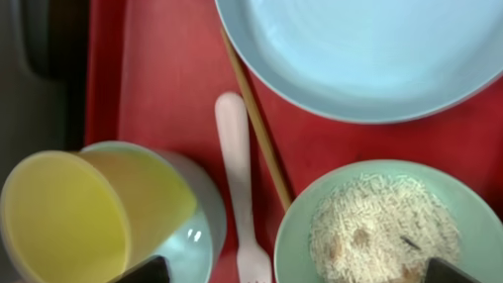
With pixel columns counted from the left edge, is the centre column minus the yellow cup's column positive or negative? positive
Of the rice or the yellow cup, which one would someone be wrong to call the one on the right in this photo? the yellow cup
If the gripper visits the rice and then comes home, is the outward part of the trip rightward as seen from the wrist camera? yes
